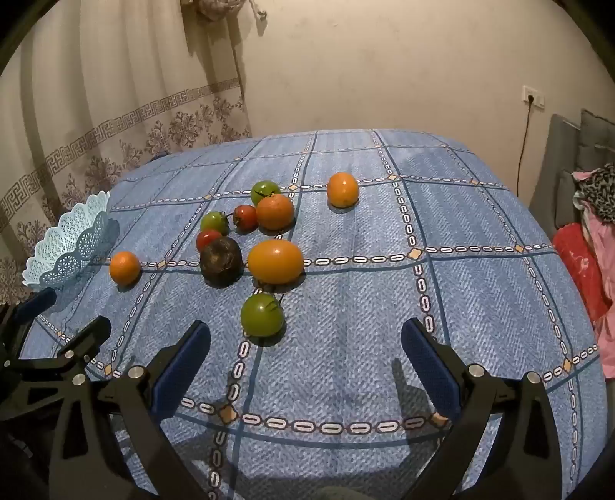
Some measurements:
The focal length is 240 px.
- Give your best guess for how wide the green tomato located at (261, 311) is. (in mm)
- My estimate is 28 mm.
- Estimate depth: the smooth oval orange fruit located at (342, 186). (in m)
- 0.233 m or so.
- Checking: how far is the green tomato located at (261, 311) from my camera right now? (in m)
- Maybe 0.143 m.
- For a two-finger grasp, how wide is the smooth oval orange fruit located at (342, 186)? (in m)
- That'd be about 0.033 m.
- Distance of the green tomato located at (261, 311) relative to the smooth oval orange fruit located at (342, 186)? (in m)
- Looks like 0.152 m.
